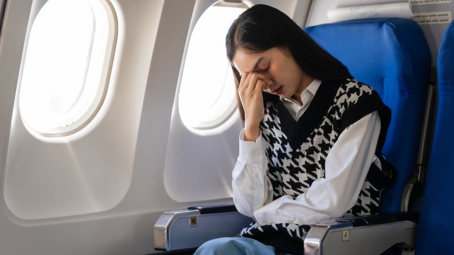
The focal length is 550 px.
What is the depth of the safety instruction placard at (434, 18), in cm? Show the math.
Opposite edges: (411, 18), (451, 17)
Physical span: about 20.1 cm
Span in pixels = sqrt((451 - 411)^2 + (18 - 17)^2) = 40 px
Distance from the camera = focal length * physical span / span in pixels = 550 * 20.1 / 40 = 276.4 cm
